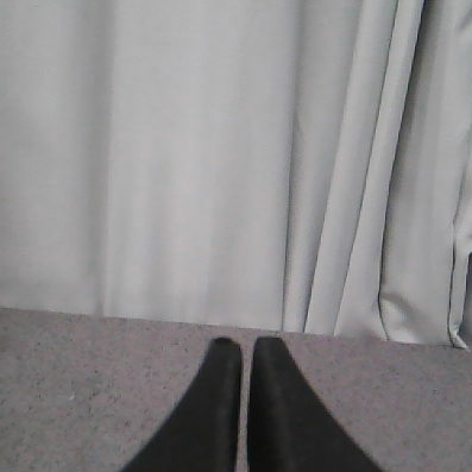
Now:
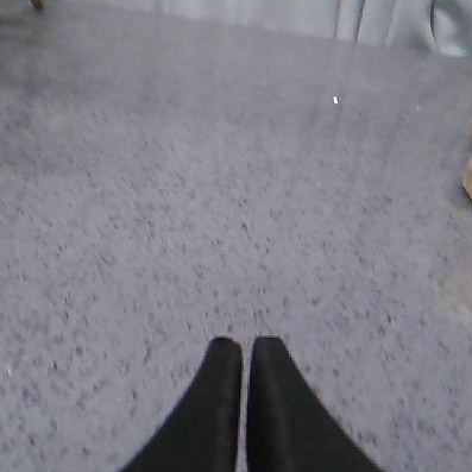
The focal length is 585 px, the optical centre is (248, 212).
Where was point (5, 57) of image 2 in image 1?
out of view
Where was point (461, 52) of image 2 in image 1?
[412, 338]
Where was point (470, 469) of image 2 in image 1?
out of view
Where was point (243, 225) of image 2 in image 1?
out of view
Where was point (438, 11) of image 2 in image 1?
[385, 302]
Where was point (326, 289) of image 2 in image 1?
out of view
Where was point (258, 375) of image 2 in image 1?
on the gripper
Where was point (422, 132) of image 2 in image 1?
out of view
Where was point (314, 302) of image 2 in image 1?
out of view
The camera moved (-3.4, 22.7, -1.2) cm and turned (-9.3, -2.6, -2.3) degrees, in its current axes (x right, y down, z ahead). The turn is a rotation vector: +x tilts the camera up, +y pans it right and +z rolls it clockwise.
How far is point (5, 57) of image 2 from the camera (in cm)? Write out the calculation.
In image 1: out of view, so can't triangulate
Estimated depth ~ 49.1 cm
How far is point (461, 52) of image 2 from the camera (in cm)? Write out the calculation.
In image 1: (412, 338)
Lens distortion: small
With the camera's turn undone = (412, 338) rotated by (9.3, 2.6, 2.3) degrees = (434, 249)
Disparity in y = 249 - 52 = 197 px
Pixels from centre = 249 - 212 = 37 px
Depth = (focal length * move down - pixels from centre * move ahead) / disparity = (585 * 22.7 - 37 * (-1.2)) / 197 = (13279.5 - (-44.4)) / 197 = 13323.9 / 197 = 67.6 cm
